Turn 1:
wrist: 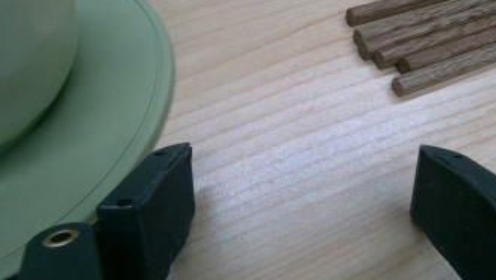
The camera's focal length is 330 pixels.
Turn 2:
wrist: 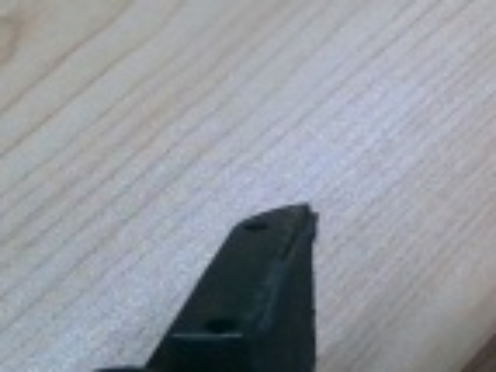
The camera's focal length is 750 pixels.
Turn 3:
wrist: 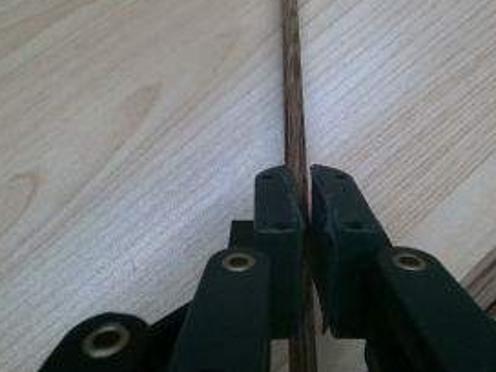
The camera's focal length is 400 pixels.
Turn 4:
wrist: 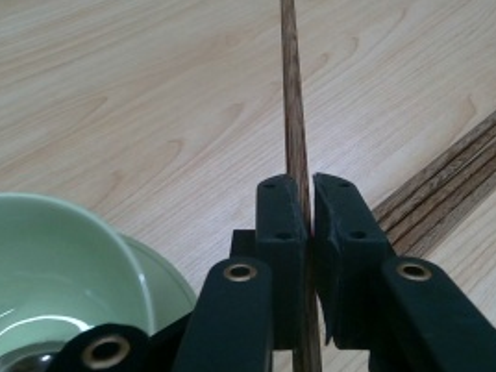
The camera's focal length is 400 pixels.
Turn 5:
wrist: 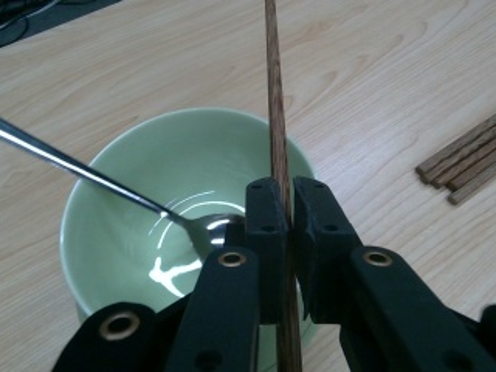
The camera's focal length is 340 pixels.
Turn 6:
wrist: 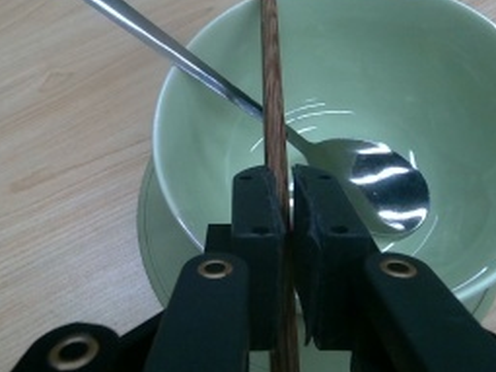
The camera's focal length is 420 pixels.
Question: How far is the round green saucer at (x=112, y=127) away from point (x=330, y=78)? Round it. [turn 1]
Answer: 3 inches

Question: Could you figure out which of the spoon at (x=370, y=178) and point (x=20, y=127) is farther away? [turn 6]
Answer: point (x=20, y=127)

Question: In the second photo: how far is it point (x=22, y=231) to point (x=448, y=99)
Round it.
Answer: 3 inches

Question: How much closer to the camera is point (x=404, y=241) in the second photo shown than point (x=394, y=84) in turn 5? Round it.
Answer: 6 inches

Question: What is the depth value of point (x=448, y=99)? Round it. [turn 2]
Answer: 6 inches

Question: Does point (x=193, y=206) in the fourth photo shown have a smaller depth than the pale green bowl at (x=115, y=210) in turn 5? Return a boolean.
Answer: false

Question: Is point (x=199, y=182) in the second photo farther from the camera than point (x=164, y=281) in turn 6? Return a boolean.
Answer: false

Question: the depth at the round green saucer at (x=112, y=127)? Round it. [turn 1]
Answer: 5 inches

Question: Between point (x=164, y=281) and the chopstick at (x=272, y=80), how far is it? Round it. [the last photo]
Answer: 4 inches

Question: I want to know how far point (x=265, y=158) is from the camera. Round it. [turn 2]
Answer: 5 inches

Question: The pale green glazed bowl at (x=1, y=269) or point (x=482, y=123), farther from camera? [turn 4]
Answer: point (x=482, y=123)

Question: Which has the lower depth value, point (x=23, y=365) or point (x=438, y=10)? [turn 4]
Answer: point (x=23, y=365)

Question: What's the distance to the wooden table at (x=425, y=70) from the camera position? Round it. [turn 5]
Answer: 11 inches

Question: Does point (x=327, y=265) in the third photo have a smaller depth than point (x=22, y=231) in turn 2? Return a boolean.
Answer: true

